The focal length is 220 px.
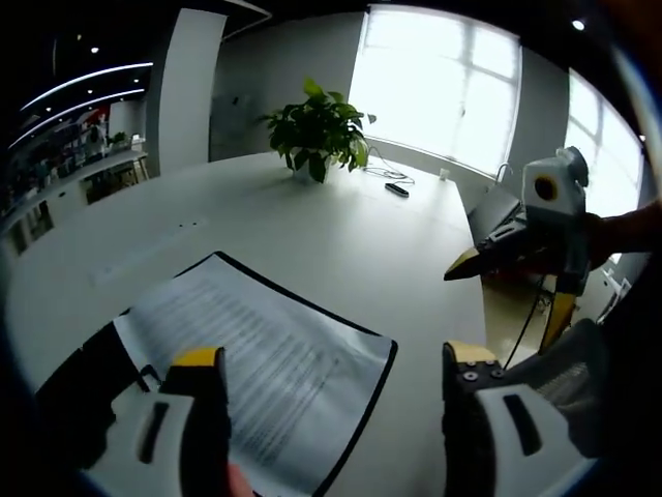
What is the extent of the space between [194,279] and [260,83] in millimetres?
3106

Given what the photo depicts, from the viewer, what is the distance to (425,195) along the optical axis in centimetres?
89.1

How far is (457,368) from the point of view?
0.071 m

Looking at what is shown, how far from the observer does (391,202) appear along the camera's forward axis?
0.701 meters

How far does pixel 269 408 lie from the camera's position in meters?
0.149

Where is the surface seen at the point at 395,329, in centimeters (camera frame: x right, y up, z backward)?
(8.0, -10.6, -26.3)

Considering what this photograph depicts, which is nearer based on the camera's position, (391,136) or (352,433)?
(352,433)

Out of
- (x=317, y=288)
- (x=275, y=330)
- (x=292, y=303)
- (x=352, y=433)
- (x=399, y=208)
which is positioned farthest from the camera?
(x=399, y=208)

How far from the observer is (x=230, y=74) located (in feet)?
7.422

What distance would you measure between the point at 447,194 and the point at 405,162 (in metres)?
1.150

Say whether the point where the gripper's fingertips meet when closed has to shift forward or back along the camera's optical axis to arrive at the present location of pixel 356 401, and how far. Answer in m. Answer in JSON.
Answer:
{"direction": "forward", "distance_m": 0.051}

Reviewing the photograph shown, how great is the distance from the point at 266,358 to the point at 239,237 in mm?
261

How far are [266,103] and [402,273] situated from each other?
294.5cm

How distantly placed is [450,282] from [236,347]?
0.368m

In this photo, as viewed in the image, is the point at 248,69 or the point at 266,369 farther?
the point at 248,69

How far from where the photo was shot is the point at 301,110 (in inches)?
23.82

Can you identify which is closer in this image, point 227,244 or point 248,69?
point 227,244

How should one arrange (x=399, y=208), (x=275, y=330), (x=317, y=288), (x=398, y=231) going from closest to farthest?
1. (x=275, y=330)
2. (x=317, y=288)
3. (x=398, y=231)
4. (x=399, y=208)

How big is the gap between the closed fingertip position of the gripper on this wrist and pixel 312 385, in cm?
9.6

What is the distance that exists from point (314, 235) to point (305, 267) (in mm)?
108

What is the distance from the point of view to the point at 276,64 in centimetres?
203.0

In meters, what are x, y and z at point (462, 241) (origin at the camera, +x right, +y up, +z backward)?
(0.362, 0.019, -0.536)

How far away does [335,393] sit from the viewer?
17.1cm

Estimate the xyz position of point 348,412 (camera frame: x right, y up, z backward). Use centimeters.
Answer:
(1.3, -14.8, -15.6)

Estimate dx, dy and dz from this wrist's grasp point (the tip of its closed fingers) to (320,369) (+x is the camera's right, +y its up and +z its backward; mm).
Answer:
(-17, -60, -77)

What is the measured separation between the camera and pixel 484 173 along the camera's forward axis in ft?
5.690

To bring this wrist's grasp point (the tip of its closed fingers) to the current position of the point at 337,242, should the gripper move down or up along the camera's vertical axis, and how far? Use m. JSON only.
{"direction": "up", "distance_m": 0.070}
